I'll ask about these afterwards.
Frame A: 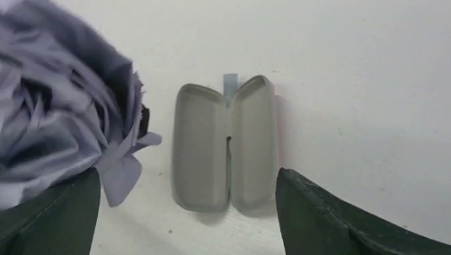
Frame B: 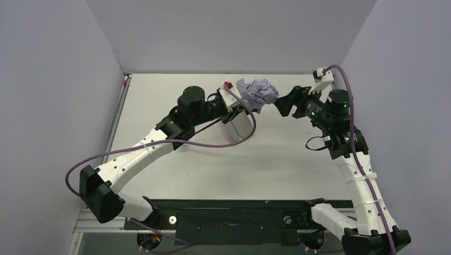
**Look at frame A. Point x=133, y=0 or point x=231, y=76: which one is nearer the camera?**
point x=231, y=76

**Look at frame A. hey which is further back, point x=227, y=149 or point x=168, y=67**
point x=168, y=67

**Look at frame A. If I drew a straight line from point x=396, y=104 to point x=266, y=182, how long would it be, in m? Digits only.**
0.191

